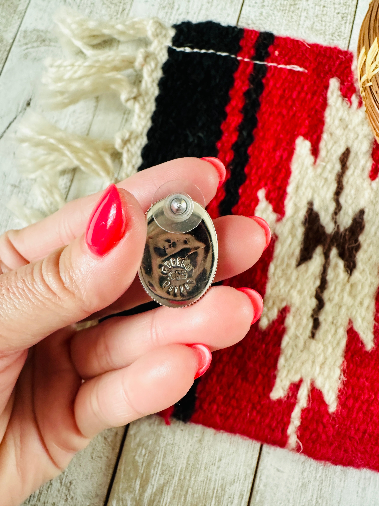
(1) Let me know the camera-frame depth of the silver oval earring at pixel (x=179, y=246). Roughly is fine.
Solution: 16 centimetres
